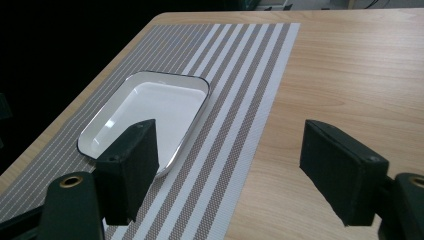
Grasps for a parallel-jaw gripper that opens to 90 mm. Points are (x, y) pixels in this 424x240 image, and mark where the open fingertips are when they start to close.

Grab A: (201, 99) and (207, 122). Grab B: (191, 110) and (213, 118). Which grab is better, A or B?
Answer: B

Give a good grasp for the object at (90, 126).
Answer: [[173, 95], [191, 71]]

